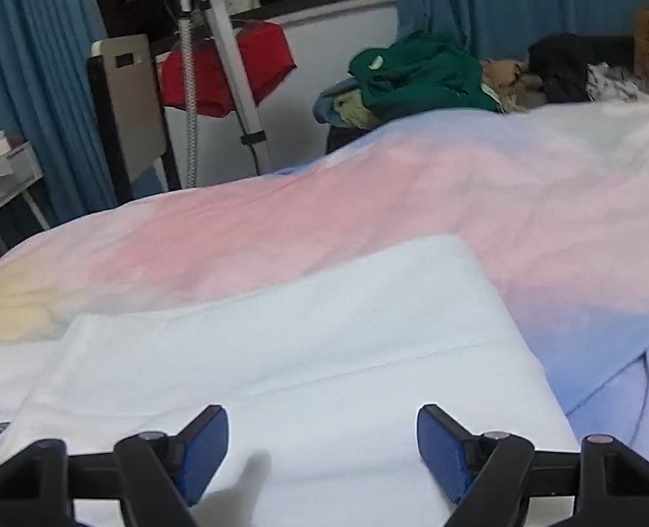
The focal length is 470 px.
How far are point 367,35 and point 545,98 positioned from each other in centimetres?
71.7

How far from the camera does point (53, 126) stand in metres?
1.684

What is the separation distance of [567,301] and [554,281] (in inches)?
0.90

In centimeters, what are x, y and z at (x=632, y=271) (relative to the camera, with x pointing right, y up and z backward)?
(22.0, 0.0, -28.6)

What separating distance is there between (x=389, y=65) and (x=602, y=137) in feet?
2.986

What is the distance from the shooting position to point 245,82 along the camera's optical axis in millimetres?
1093

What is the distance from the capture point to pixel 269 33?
4.085 ft

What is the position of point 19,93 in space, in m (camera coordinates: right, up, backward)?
(-1.283, 0.760, -1.607)

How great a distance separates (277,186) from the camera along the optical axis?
0.534 m

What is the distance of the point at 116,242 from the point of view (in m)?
0.516

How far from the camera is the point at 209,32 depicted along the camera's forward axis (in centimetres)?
114.2

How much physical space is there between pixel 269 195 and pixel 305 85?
128.3 centimetres

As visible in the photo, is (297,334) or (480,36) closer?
(297,334)

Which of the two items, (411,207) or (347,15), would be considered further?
(347,15)

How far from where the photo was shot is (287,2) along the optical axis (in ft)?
5.125

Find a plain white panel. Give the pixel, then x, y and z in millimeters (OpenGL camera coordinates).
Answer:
[315, 328], at (-4, -31, -227)

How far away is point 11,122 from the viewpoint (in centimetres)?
166.5

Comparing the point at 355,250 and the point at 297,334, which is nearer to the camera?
the point at 297,334
